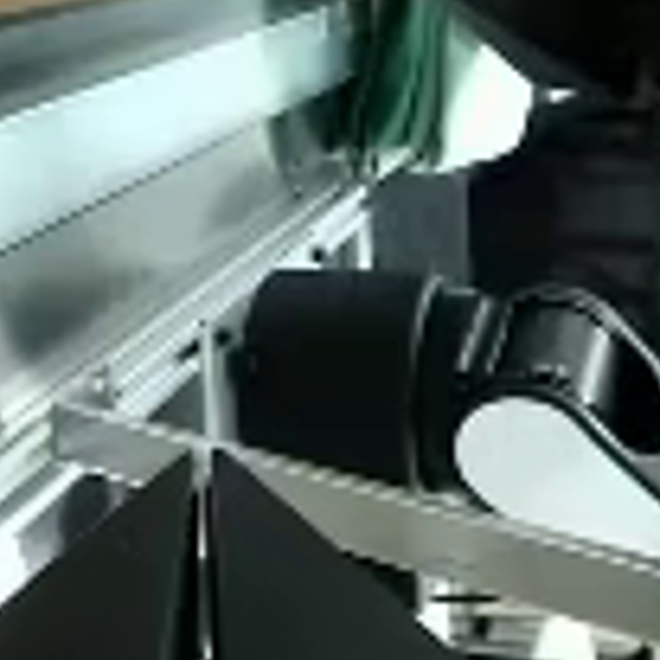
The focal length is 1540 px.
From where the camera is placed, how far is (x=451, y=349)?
60.6 centimetres

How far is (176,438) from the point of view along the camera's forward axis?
0.45 meters

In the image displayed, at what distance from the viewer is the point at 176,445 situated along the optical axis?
0.44 meters

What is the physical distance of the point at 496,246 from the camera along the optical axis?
1675mm

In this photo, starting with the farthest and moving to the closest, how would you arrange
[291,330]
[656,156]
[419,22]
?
[656,156] → [419,22] → [291,330]

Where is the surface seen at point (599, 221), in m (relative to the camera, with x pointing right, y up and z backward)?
(0.281, 0.115, -1.643)

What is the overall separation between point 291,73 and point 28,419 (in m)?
0.30

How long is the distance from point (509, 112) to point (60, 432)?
53.9 centimetres

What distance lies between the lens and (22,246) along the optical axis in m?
0.48

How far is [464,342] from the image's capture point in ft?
2.00

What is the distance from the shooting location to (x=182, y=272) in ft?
1.98

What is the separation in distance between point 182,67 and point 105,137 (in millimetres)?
76

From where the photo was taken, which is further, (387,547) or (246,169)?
(246,169)

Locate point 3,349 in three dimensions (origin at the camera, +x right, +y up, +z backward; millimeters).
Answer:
(-101, -6, -470)

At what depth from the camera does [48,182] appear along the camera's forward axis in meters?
0.49

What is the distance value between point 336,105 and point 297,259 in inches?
6.02

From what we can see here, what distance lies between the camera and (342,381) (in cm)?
60.3

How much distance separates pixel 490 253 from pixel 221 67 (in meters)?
1.06

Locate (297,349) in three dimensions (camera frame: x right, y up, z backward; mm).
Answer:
(-13, -8, -612)

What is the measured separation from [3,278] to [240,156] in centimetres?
22.0

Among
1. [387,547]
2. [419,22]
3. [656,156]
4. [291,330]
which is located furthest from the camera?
[656,156]

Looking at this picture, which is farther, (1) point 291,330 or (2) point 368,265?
(2) point 368,265
